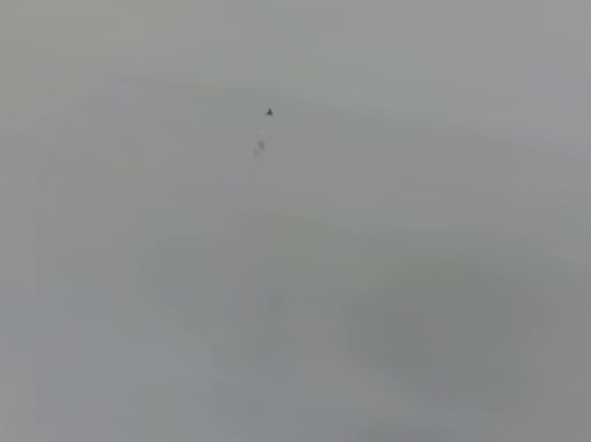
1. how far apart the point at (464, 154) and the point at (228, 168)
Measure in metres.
Approximately 0.123 m.
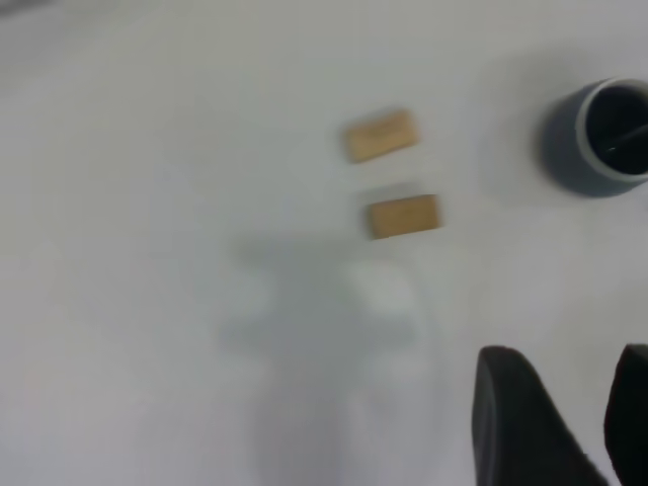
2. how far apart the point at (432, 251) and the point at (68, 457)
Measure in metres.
Approximately 0.381 m.
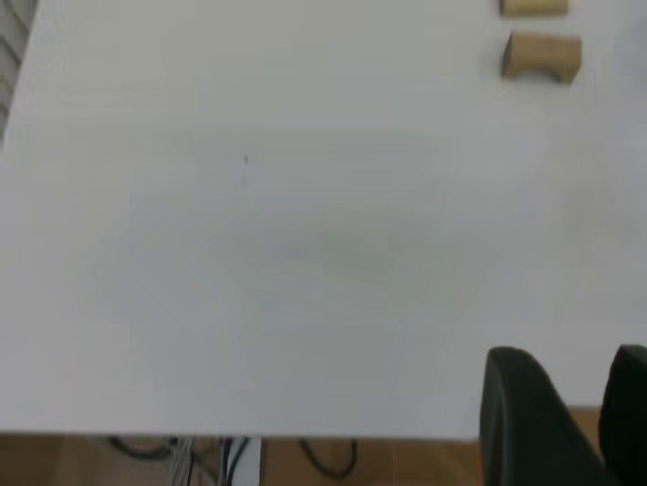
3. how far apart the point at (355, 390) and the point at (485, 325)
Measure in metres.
Approximately 0.113 m.
